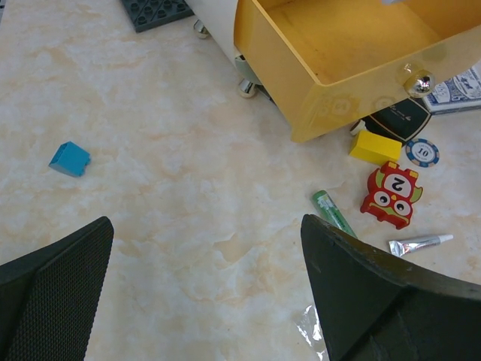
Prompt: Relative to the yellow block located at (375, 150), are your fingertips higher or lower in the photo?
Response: In the photo, the fingertips appear lower than the yellow block located at (375, 150).

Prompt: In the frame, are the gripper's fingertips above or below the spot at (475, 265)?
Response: In the frame, the gripper's fingertips are above the spot at (475, 265).

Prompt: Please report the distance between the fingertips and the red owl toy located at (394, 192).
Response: From the end effector fingertips to the red owl toy located at (394, 192) it is 30.3 cm.

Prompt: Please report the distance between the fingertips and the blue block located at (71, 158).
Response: From the end effector fingertips to the blue block located at (71, 158) it is 28.3 cm.

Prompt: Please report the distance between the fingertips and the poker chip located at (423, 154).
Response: From the end effector fingertips to the poker chip located at (423, 154) it is 37.2 cm.

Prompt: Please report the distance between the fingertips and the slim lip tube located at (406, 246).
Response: From the end effector fingertips to the slim lip tube located at (406, 246) it is 30.0 cm.

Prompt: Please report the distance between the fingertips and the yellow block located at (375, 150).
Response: From the end effector fingertips to the yellow block located at (375, 150) it is 30.9 cm.

